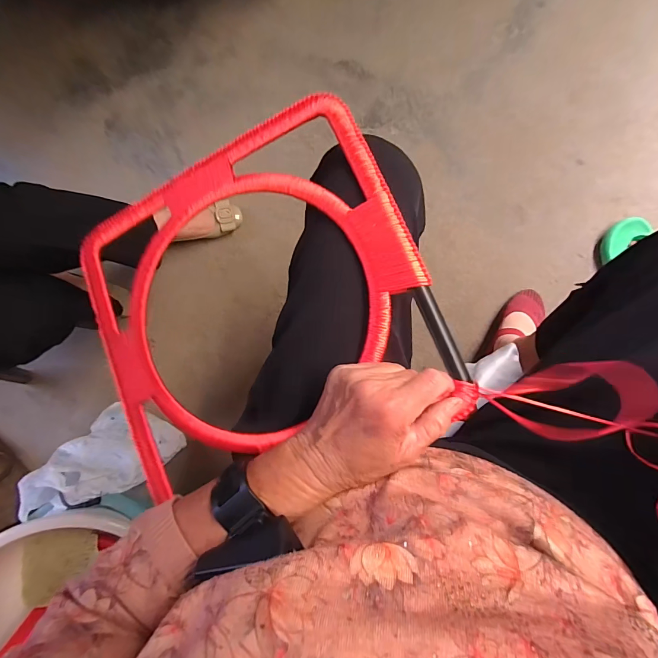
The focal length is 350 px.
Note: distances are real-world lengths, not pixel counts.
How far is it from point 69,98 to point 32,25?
0.34m

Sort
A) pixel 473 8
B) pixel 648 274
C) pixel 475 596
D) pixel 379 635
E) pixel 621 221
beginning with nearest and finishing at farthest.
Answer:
1. pixel 379 635
2. pixel 475 596
3. pixel 648 274
4. pixel 621 221
5. pixel 473 8

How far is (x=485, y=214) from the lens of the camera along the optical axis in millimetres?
836

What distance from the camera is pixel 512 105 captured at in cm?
86.8

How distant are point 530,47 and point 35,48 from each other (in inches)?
53.76

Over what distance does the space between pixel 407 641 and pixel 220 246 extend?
871mm

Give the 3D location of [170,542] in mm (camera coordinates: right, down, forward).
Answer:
(-121, 163, 267)

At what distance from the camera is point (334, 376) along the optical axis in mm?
276

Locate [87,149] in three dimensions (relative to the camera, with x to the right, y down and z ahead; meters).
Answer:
(-0.670, -0.499, 0.967)

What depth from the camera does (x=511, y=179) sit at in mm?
843

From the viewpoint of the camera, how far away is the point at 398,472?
270 millimetres

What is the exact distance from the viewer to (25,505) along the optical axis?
2.368ft

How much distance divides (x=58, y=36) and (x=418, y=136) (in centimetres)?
110.6

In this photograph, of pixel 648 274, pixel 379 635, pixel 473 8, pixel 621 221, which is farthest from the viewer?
pixel 473 8

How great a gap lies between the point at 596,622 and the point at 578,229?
33.37 inches

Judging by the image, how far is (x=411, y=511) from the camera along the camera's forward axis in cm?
23.7

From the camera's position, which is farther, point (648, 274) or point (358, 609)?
point (648, 274)

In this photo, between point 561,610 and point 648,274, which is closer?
point 561,610

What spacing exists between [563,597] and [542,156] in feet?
3.10

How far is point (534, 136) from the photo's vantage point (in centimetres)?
85.2

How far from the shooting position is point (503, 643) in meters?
0.17

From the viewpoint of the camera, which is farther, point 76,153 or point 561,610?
point 76,153

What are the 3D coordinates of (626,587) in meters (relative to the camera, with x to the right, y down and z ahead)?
(0.208, 0.180, 0.243)
